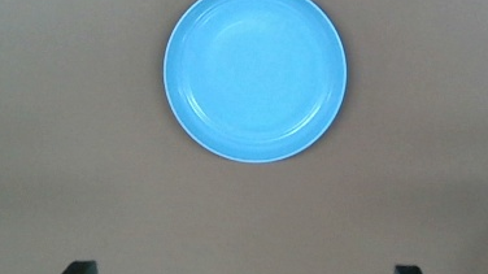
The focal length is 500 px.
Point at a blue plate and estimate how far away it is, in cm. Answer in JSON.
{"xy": [256, 60], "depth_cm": 56.3}
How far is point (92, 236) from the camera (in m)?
0.61
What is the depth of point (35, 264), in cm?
61.2
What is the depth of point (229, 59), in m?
0.56
